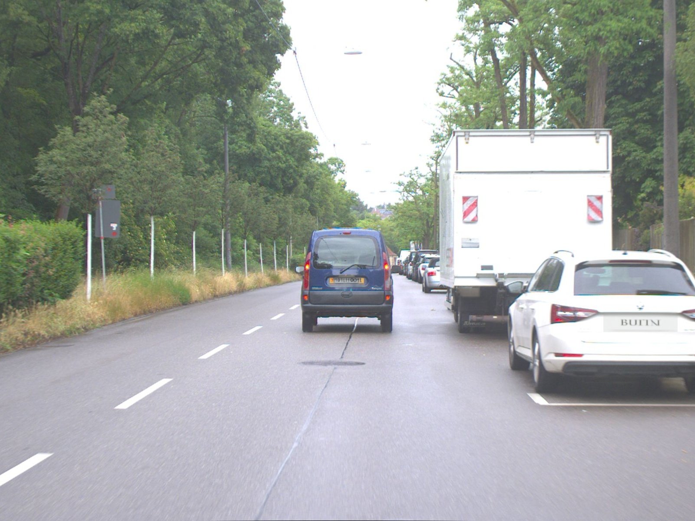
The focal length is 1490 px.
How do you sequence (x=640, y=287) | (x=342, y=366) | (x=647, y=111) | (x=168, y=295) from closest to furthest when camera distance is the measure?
1. (x=640, y=287)
2. (x=342, y=366)
3. (x=168, y=295)
4. (x=647, y=111)

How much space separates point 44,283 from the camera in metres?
25.4

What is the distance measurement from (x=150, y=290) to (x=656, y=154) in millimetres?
19455

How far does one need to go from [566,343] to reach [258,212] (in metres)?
54.8

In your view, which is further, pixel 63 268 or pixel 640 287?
pixel 63 268

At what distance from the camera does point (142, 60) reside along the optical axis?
5791 cm

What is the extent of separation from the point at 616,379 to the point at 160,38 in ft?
128

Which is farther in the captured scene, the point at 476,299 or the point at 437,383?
the point at 476,299

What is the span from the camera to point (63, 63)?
67387mm

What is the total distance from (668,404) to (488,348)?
769 cm

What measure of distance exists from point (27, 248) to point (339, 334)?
17.7 feet

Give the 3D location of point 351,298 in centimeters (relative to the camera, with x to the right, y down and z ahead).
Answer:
(6, 64, 2525)

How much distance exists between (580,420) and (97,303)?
68.5 feet

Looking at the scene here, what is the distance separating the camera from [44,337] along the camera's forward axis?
2453 cm

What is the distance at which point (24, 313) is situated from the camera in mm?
24989

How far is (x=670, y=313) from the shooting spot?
564 inches

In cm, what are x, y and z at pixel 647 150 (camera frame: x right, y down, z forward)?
(981, -358, 4870)

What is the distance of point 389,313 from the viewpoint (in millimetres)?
25510

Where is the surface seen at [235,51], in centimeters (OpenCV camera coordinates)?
(-421, -776, 5563)

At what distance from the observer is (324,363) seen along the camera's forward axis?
62.5 ft

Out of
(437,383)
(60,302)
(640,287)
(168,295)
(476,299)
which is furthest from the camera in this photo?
(168,295)

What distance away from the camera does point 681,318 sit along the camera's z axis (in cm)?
1435
